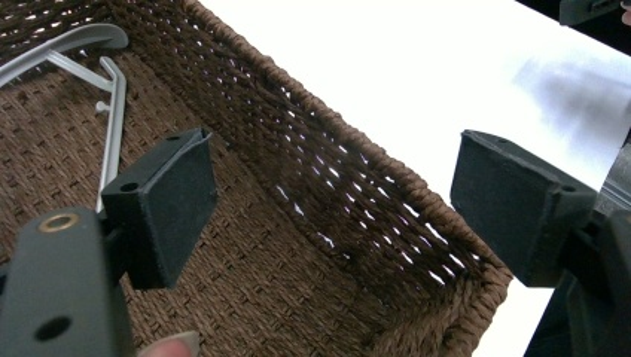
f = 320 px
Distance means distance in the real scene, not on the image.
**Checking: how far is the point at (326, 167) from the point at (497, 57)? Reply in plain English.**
I get 36.6 cm.

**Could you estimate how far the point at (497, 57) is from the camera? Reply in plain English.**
The depth is 41.7 cm.

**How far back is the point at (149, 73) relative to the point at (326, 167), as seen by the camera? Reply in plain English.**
Something like 12.7 cm.

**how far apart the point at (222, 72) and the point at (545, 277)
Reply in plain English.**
Close to 19.7 cm.

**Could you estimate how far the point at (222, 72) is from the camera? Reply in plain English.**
The depth is 20.8 cm.

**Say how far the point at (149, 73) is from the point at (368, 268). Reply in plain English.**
Roughly 26.7 cm.

